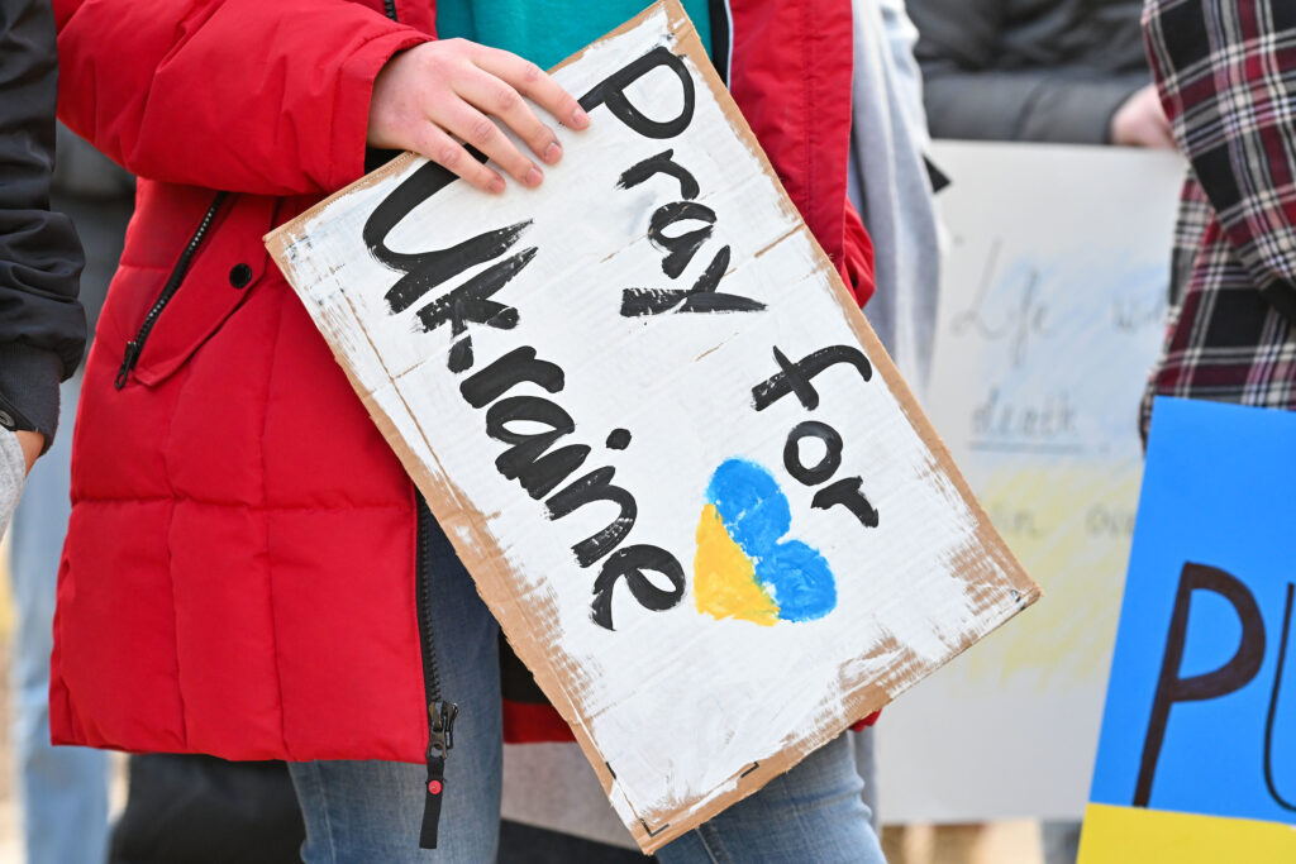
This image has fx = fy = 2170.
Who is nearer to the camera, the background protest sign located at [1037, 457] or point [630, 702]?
Point [630, 702].
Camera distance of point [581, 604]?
96.4cm.
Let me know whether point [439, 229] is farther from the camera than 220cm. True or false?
False.
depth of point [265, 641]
98.4cm.
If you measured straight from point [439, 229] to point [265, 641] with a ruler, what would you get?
20.3cm.
